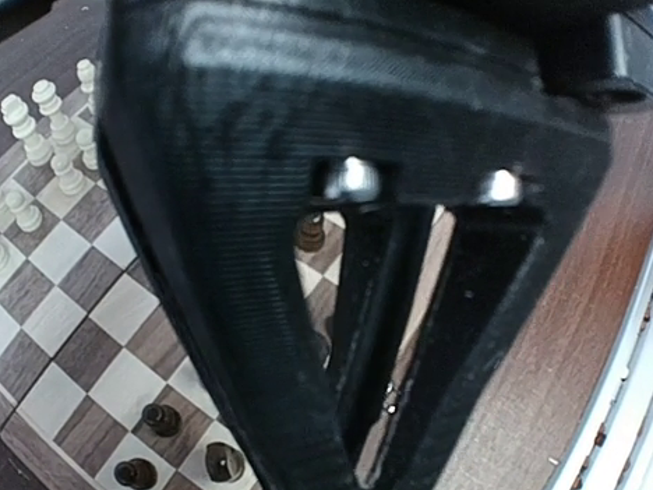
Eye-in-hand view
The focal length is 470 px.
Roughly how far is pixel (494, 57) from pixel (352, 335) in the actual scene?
They're about 58 millimeters apart.
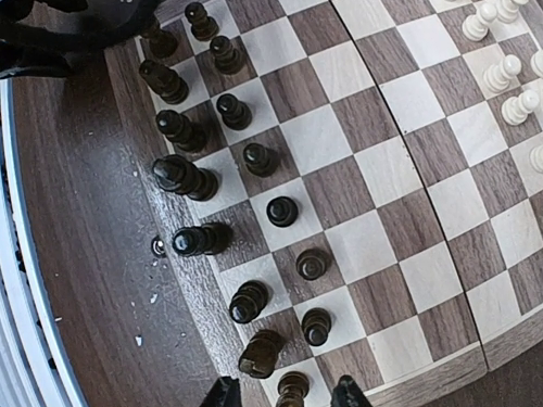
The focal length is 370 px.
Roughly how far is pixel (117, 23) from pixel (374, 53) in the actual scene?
They're about 189 millimeters apart.
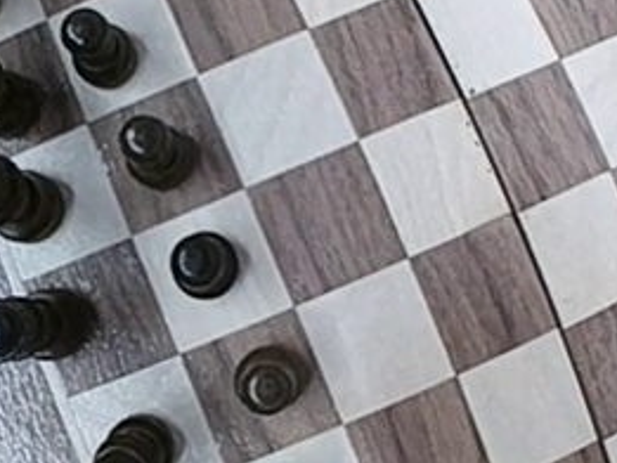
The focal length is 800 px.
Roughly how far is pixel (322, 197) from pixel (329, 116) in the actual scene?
They're about 20 millimeters apart.
